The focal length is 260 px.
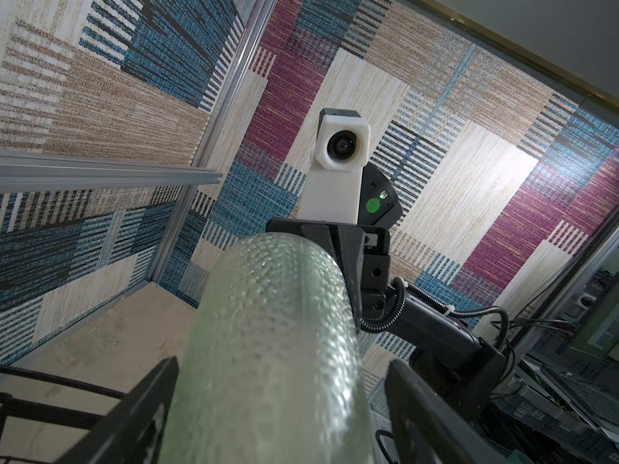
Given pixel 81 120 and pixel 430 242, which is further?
pixel 430 242

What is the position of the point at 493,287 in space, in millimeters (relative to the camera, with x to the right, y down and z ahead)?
(500, 142, 782)

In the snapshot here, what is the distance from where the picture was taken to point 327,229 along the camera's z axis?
19.4 centimetres

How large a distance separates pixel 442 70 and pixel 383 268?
2.110 ft

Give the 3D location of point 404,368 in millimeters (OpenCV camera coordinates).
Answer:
(30, 41, 89)

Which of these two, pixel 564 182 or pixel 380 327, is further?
pixel 564 182

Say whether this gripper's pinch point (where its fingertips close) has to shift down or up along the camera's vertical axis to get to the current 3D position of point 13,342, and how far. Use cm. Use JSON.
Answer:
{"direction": "down", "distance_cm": 13.7}

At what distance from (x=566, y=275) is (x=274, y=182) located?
805 mm

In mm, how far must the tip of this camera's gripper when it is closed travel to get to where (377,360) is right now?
841

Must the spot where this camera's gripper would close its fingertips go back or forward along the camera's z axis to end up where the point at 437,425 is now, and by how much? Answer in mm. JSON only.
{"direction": "back", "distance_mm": 25}

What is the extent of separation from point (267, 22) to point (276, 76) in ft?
0.402

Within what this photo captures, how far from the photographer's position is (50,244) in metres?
0.393

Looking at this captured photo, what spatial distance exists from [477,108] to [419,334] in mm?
579

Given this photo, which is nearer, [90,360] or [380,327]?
[380,327]

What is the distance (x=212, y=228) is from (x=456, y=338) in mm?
652

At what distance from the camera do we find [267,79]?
677mm

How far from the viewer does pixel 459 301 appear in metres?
0.791

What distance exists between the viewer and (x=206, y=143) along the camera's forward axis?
69.2 cm

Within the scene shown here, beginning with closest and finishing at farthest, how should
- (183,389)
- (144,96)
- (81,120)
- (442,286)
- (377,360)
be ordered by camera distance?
(183,389) → (81,120) → (144,96) → (442,286) → (377,360)

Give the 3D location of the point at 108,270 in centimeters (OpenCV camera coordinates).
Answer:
(-48.4, 8.6, 57.8)

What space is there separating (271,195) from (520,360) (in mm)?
808

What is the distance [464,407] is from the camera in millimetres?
384

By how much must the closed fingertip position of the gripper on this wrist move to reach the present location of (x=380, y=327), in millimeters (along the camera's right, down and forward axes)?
(92, 56, 225)

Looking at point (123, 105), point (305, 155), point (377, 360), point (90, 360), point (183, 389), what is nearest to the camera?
point (183, 389)

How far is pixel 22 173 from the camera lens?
8.97 inches

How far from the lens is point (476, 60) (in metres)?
0.651

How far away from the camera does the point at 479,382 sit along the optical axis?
382 mm
